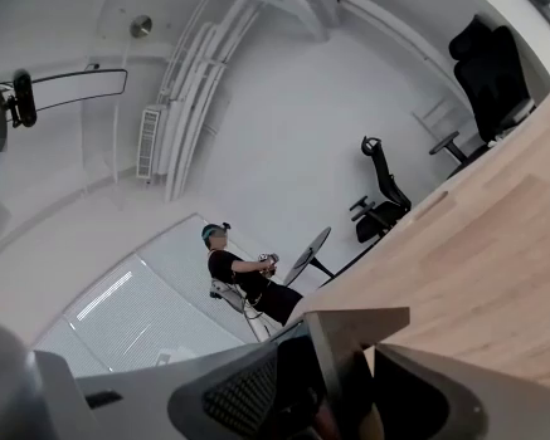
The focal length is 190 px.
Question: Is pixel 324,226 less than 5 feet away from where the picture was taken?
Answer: no

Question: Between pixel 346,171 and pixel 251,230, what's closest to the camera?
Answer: pixel 346,171

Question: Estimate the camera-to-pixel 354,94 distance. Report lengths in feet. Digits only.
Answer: 5.6

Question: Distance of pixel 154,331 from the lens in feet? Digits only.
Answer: 5.8

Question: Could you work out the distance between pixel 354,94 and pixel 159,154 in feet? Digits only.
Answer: 7.7

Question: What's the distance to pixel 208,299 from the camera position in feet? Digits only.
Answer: 7.3

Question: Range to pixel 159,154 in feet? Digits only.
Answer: 7.7

